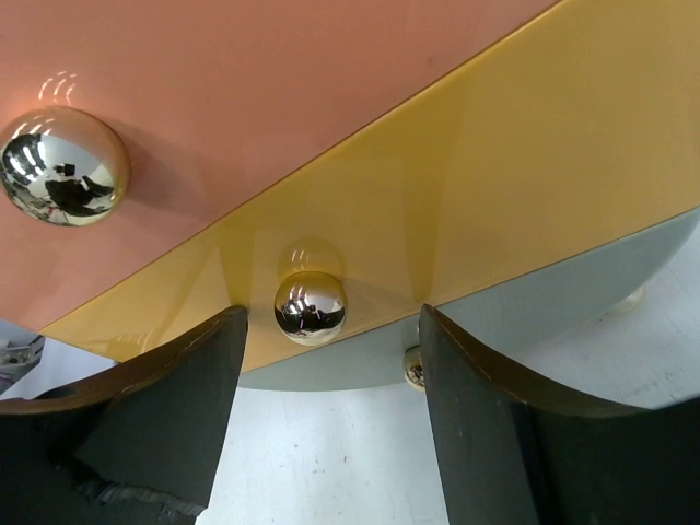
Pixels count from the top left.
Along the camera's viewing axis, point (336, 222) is 115mm out.
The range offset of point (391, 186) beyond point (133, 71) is 23mm.
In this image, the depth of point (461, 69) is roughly 82mm.
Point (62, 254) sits 123mm from the camera.
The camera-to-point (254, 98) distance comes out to 87mm.
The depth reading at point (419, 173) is 102mm.
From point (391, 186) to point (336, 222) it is 19mm.
